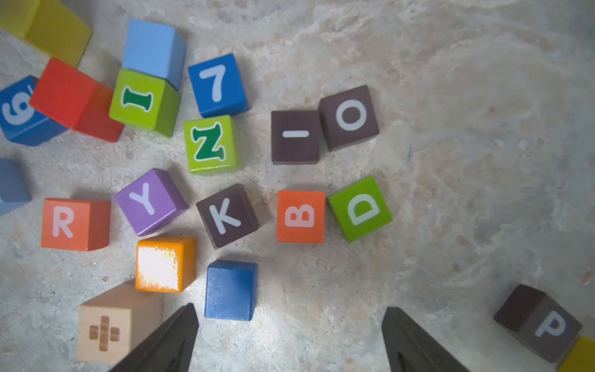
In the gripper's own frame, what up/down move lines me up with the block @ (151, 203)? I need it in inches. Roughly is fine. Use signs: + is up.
1

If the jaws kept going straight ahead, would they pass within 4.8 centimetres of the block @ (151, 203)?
nope

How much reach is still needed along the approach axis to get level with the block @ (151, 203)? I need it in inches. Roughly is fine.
2

